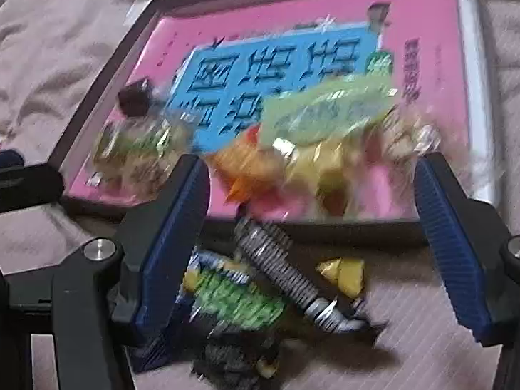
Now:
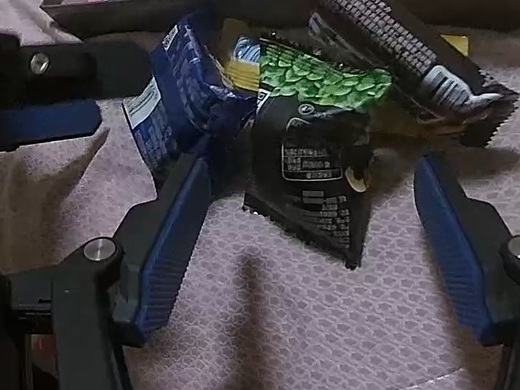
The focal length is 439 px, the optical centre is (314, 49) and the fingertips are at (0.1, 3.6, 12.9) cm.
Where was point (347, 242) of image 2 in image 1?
out of view
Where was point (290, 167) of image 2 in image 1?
[213, 361]
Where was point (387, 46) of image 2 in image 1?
[281, 285]
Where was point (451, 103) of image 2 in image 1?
[325, 329]
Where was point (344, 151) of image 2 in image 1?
[252, 352]
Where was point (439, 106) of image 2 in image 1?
[319, 327]
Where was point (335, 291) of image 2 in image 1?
out of view
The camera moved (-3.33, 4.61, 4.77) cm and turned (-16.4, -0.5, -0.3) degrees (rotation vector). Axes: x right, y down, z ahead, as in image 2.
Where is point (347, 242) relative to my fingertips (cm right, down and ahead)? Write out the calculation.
Same point in image 1: out of view, so can't triangulate
Estimated depth ≈ 12.7 cm
Right of the camera ≈ 1.0 cm
Down from the camera ≈ 6.0 cm
From the fingertips = (right, down, depth) − fingertips = (1.0, 6.0, 12.7) − (0.1, 3.6, 12.9) = (0.9, 2.4, -0.2) cm
Between the fingers? no
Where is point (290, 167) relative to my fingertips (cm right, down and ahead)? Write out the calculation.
Same point in image 1: (213, 361)
Lens distortion: too large to triangulate
Estimated depth ≈ 12.5 cm
Right of the camera = (x − centre x) × depth / focal length = (290 − 314) × 12.5 / 439 = -0.7 cm
Down from the camera = (y − centre y) × depth / focal length = (167 − 49) × 12.5 / 439 = 3.4 cm
From the fingertips = (right, down, depth) − fingertips = (-0.7, 3.4, 12.5) − (0.1, 3.6, 12.9) = (-0.8, -0.2, -0.4) cm
Between the fingers? yes
